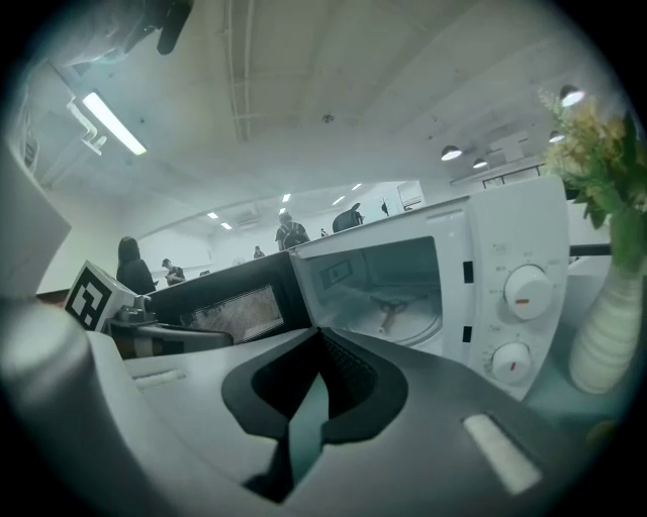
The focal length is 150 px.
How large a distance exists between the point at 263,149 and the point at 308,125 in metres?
0.878

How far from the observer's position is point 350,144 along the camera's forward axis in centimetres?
256.5

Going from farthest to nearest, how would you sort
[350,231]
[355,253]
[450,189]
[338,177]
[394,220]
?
[450,189] > [338,177] > [355,253] > [350,231] > [394,220]

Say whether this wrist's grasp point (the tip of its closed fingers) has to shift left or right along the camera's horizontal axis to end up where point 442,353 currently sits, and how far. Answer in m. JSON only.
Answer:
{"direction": "right", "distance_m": 0.166}

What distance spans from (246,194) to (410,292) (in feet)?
9.354

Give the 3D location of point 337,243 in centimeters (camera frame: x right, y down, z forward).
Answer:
(2.6, -1.5, 24.2)

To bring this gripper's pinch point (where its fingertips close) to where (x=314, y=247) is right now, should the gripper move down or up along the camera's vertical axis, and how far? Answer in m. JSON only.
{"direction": "up", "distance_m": 0.063}

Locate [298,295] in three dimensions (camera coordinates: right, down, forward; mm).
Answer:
(-54, 102, 359)

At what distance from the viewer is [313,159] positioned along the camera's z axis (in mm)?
2603

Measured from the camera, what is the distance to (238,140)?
2.019 metres

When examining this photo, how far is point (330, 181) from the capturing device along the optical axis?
2.995 meters

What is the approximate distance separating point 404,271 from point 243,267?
0.431 meters

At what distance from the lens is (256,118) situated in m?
1.808

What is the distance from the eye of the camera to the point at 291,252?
1.154 ft

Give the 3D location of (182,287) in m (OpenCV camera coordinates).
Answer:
(-0.274, 0.067, 0.237)

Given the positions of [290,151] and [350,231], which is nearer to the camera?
[350,231]

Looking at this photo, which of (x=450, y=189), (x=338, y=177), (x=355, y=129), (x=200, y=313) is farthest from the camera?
(x=450, y=189)

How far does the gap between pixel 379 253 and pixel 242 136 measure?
2898mm

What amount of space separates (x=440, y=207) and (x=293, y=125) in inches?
114.91

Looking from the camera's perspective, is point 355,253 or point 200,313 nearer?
point 200,313

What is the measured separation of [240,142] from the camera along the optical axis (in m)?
2.044

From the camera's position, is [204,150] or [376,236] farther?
[204,150]

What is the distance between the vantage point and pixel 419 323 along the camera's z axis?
0.778ft

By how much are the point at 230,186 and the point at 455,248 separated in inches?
117.82

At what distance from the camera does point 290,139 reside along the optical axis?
225.9 cm

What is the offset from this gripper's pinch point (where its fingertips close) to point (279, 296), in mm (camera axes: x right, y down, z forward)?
(-90, 48, 236)

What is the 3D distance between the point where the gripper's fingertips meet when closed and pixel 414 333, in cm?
21.8
